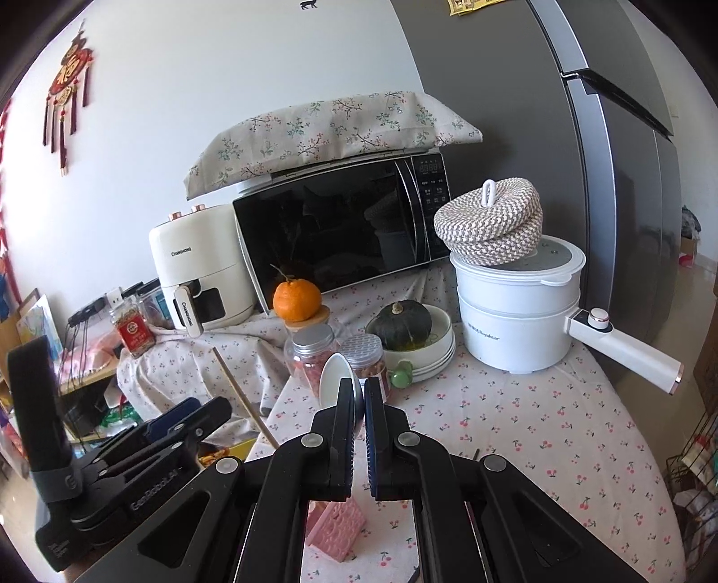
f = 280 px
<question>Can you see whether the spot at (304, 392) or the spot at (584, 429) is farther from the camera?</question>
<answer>the spot at (304, 392)</answer>
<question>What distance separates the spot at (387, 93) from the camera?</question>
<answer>around 16.5 inches</answer>
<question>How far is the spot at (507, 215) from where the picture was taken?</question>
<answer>around 11.5 inches</answer>
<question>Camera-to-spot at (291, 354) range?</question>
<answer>around 19.6 inches</answer>
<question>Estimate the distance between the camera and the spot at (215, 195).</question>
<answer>around 27.5 inches</answer>
